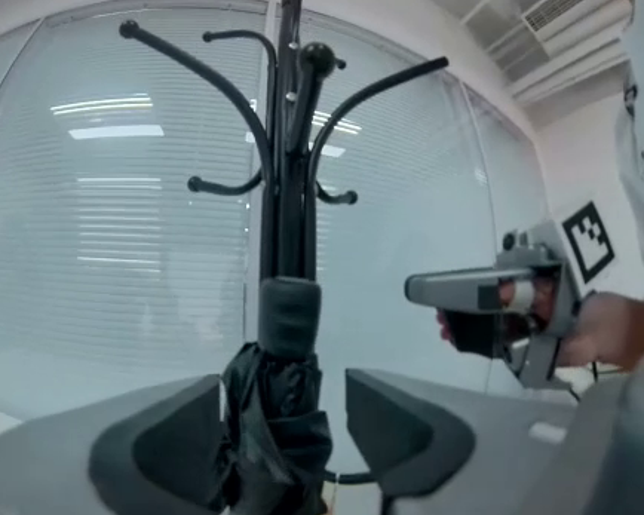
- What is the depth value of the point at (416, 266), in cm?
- Depth: 90.8 centimeters.
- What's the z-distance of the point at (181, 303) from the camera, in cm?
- 53.1 centimeters, roughly.
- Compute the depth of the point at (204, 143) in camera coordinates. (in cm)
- It's about 58.2 centimeters away.
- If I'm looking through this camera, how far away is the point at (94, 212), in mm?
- Estimated at 440 millimeters.
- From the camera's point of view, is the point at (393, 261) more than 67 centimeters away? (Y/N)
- Y.
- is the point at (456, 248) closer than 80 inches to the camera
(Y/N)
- Y.
